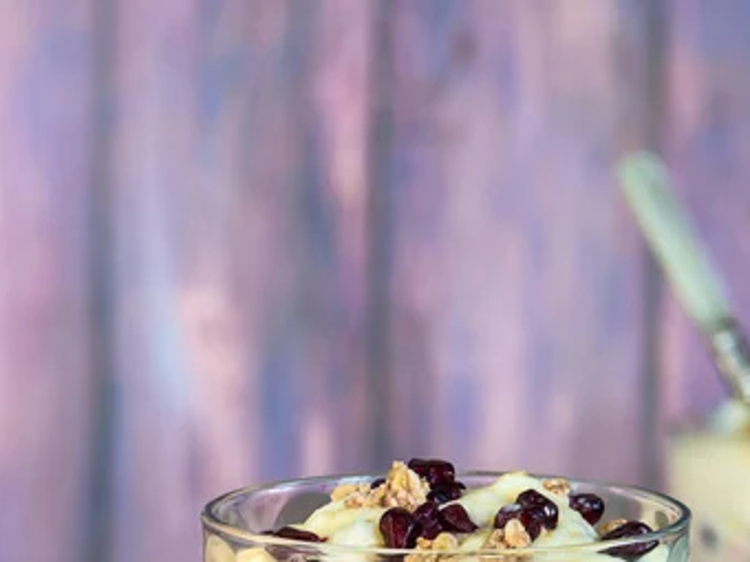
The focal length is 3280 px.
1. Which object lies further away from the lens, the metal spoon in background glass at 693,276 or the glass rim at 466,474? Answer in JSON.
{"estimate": "metal spoon in background glass"}
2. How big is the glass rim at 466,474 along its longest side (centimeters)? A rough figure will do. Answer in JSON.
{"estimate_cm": 8}
